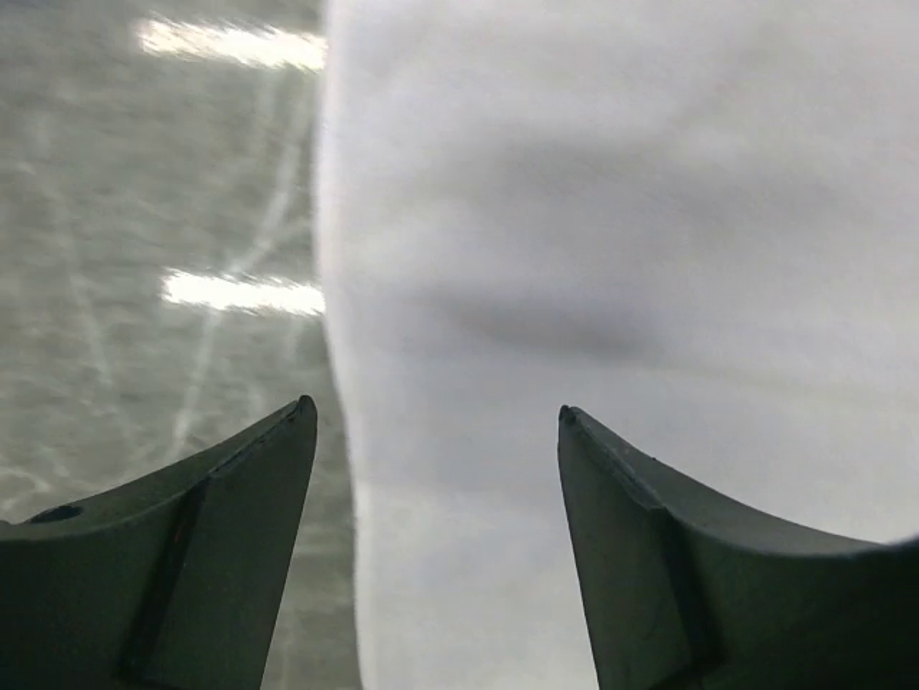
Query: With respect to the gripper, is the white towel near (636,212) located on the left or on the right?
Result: right
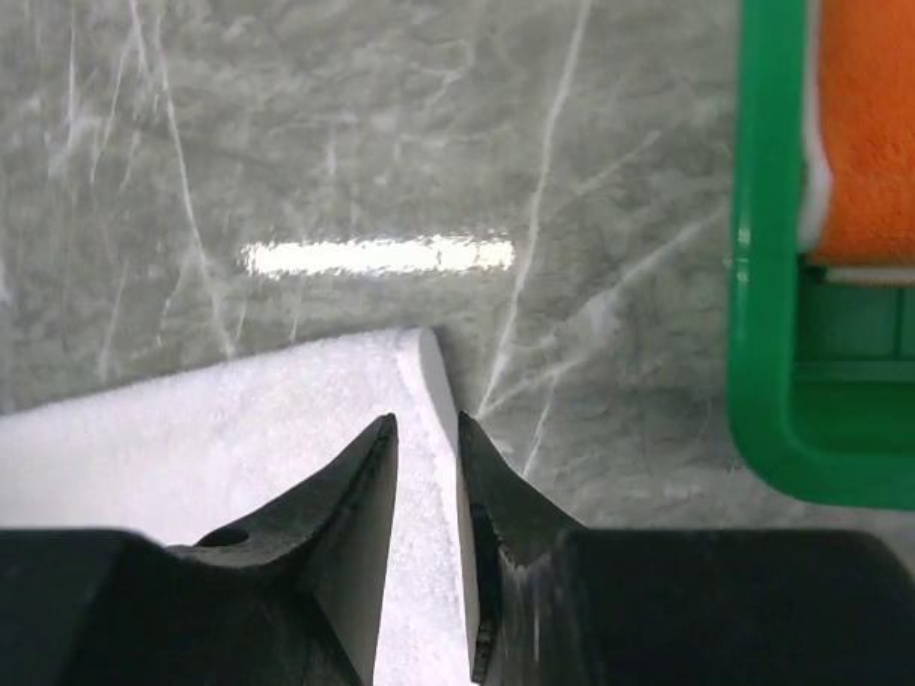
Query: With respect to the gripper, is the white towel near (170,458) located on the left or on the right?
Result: left
